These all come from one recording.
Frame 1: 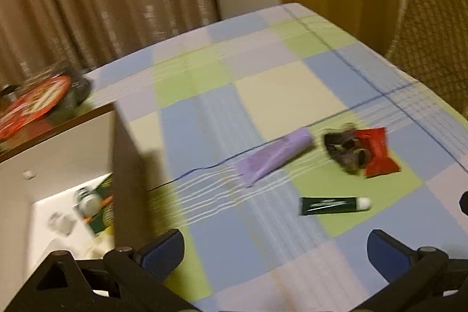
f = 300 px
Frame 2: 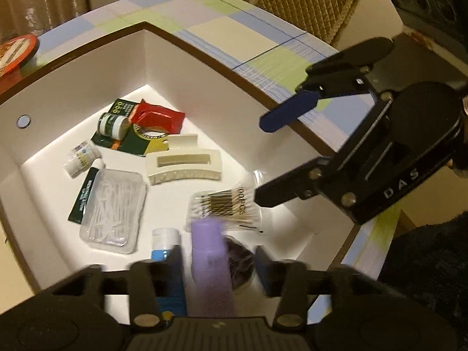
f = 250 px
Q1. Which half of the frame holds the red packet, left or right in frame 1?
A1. Right.

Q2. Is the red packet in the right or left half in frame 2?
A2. Left.

